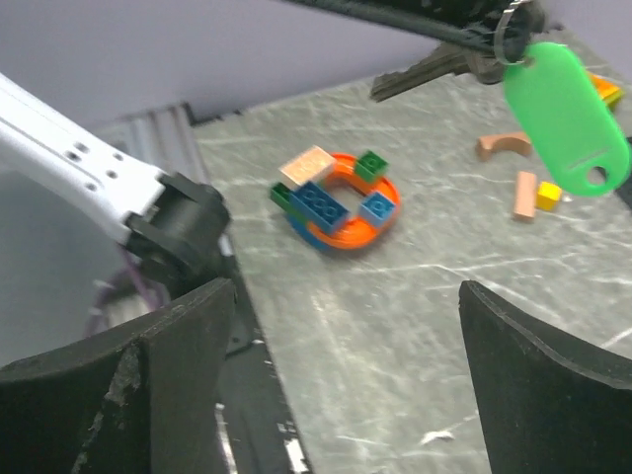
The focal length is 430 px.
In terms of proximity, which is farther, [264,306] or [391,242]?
[391,242]

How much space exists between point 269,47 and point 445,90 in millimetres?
282

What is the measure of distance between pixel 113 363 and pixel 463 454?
1.325ft

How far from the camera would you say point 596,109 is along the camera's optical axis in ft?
0.356

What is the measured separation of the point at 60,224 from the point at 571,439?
603mm

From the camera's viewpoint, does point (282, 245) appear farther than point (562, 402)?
Yes

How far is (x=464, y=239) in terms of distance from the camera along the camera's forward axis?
521 mm

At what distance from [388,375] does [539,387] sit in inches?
14.96

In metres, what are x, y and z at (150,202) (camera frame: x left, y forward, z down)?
(0.140, 0.381, -0.029)

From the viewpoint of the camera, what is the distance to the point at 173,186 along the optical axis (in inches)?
15.26

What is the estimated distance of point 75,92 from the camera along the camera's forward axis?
60.5 centimetres

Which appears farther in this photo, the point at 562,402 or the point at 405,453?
the point at 405,453

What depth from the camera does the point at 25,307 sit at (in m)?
0.497

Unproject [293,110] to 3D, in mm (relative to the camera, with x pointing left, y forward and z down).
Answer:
(33, 657, -193)

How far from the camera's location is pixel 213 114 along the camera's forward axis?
0.693 meters

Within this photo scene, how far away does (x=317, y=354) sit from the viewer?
1.492 ft

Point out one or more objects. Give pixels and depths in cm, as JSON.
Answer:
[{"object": "key tag", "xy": [566, 118], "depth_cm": 11.5}]

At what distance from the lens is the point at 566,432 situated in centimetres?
6.7
